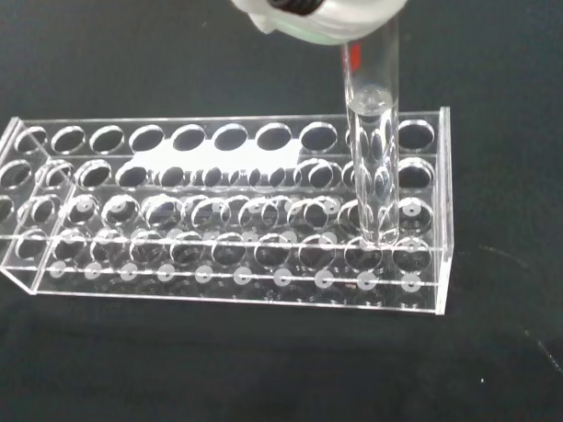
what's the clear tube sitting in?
A clear plastic rack

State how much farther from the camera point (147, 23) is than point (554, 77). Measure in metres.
0.114 m

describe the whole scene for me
A clear plastic rack with rows of round holes sits on a dark surface. One transparent tube stands near its right end, and a whitish part with a dark spot pokes in at the top edge. Light reflects brightly off the area around the rack's back rows.

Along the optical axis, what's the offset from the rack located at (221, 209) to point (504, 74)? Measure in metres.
0.073 m

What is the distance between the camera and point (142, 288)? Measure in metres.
0.339 m

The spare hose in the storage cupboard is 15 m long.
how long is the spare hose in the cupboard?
The spare hose is 15 m long.

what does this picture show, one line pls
A view of a transparent multi-hole rack on a black surface, with a single clear tube near the right end and part of a white object at the top.

